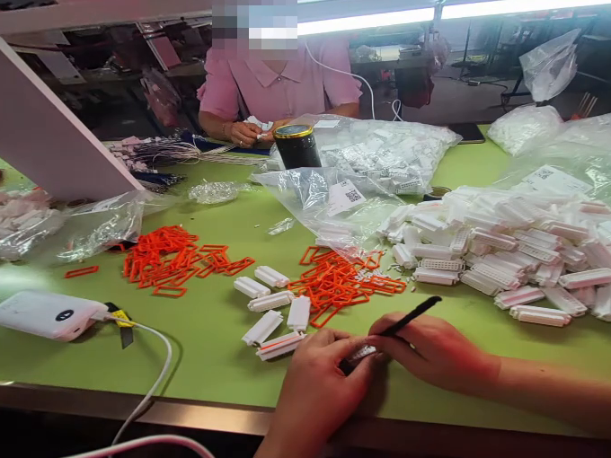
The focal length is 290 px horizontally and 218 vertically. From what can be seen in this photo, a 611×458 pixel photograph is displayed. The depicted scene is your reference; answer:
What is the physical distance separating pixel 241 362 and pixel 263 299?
0.326 ft

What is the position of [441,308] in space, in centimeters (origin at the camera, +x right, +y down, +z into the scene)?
(16.7, 12.8, 32.4)

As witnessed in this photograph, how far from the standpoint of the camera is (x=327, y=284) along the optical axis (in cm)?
38.7

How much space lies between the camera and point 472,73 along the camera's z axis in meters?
4.11

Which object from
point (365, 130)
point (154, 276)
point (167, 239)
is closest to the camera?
point (154, 276)

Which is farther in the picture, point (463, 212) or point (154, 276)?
point (154, 276)

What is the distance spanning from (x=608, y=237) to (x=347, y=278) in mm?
357

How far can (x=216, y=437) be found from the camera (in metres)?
0.28

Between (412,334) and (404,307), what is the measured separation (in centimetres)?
11.7

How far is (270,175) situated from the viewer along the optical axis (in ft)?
1.47

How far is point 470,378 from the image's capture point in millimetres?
207

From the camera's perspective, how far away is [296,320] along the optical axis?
1.103 ft

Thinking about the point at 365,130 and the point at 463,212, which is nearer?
the point at 463,212

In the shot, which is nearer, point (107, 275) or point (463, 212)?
point (463, 212)

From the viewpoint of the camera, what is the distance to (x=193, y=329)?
1.248ft

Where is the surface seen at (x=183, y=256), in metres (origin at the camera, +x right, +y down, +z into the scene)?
(-0.196, 0.063, 0.518)

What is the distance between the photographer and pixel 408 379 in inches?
9.98

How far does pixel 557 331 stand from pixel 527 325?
0.097 feet

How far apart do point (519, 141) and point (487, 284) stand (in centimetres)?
50.8

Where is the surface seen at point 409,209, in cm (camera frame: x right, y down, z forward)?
(16.8, -4.2, 45.9)

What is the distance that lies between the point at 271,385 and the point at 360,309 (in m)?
0.15

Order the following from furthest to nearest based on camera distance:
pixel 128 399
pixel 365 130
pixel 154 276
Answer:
pixel 365 130 > pixel 154 276 > pixel 128 399

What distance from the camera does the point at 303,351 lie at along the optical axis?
26.7 cm
